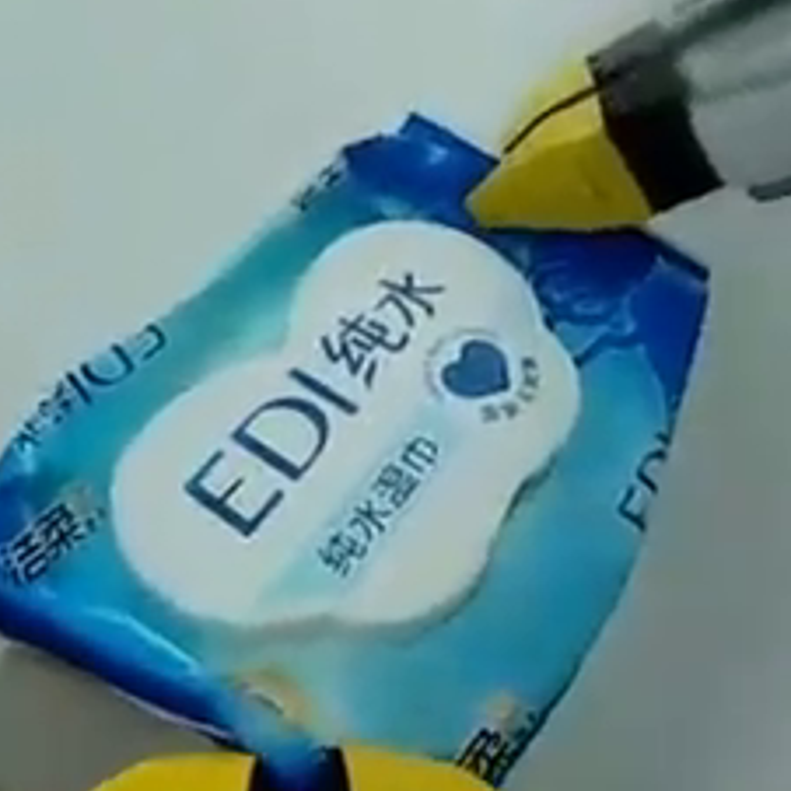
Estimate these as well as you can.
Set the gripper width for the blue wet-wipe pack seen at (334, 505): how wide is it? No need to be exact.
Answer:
0.12 meters
